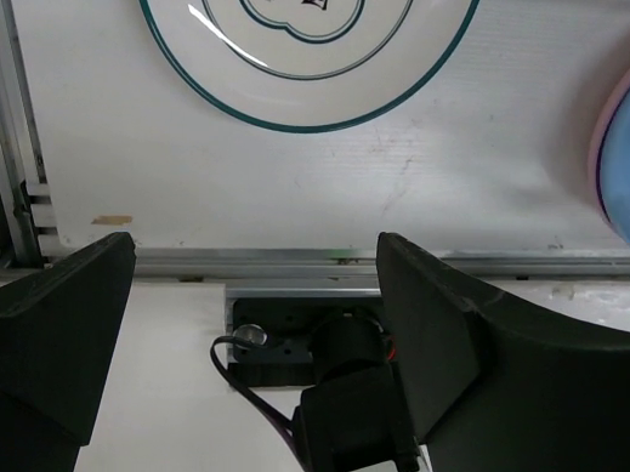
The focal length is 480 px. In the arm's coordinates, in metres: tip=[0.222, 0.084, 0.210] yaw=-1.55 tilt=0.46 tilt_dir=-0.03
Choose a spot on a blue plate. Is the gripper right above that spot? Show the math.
Blue plate: pixel (626, 169)
Spot straight below the gripper: (255, 106)
Error right in the image ≈ 0.278 m
Error up in the image ≈ -0.058 m
Image right, in the arm's axes = (cos(yaw), sin(yaw)) = (cos(-1.55), sin(-1.55)) = (0.021, -1.000)
Image up, in the arm's axes = (-sin(yaw), cos(yaw)) = (1.000, 0.021)
Move = error right × image right + error up × image up = 0.278 × (0.021, -1.000) + (-0.058) × (1.000, 0.021) = (-0.052, -0.279) m
Target = tip + move = (0.222, 0.084) + (-0.052, -0.279) = (0.170, -0.195) m
Distance to move = √((-0.052)² + (-0.279)²) = 0.284 m
Lined up (within 0.02 m)? 0.284 ≥ 0.02, so no
